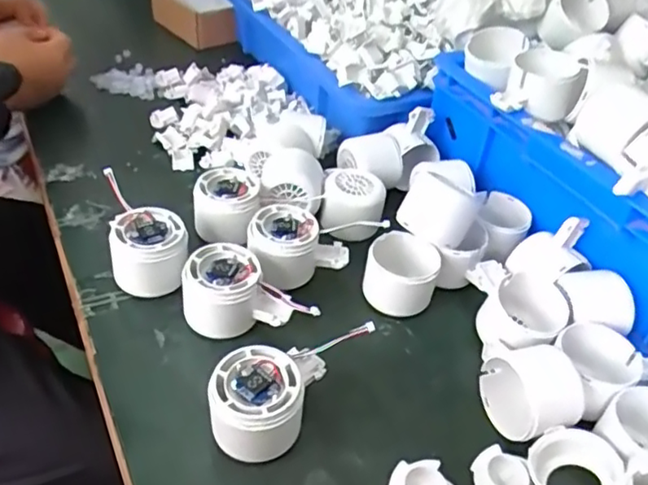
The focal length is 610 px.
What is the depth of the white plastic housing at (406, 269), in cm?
50.6
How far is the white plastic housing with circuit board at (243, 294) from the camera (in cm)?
46.8
